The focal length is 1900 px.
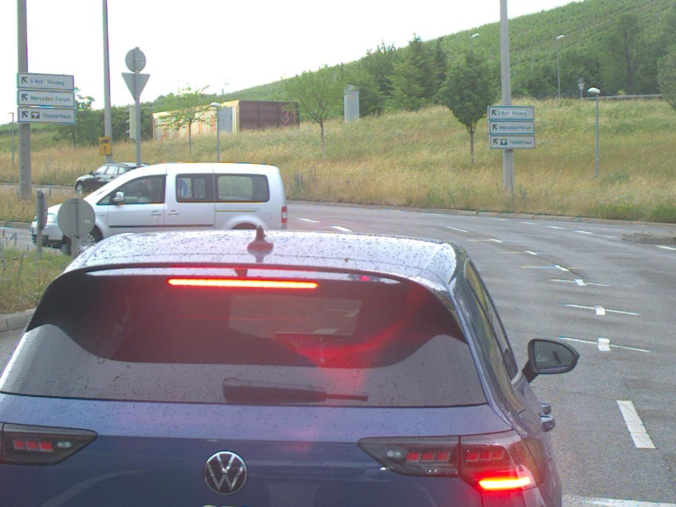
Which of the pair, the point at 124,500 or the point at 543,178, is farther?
the point at 543,178

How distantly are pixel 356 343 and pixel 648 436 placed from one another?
28.7ft

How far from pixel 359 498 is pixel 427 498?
17 cm

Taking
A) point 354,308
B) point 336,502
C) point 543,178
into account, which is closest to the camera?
point 336,502

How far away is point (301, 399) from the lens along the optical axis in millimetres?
4851

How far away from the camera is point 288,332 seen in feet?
16.2

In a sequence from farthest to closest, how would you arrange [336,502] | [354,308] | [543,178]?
[543,178], [354,308], [336,502]

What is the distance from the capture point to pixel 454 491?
15.4 ft

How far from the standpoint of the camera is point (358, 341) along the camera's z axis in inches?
191

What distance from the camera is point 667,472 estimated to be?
11.6m

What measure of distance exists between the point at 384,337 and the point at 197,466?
2.00ft

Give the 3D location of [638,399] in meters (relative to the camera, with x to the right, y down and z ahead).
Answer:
(2.49, 1.20, 15.73)

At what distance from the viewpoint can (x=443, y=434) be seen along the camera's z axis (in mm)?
4764

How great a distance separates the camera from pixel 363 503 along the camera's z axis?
465 cm

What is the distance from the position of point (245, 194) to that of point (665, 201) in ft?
91.0

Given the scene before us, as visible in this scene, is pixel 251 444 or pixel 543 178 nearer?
pixel 251 444

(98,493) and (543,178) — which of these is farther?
(543,178)

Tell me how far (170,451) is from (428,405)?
66cm

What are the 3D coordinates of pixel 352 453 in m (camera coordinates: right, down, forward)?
(0.03, 0.49, 4.70)

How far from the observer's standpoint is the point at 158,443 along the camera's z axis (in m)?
4.74

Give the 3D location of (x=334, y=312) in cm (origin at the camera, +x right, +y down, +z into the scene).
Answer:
(-1, 15, 497)

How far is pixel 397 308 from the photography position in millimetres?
4996

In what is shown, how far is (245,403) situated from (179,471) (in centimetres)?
28
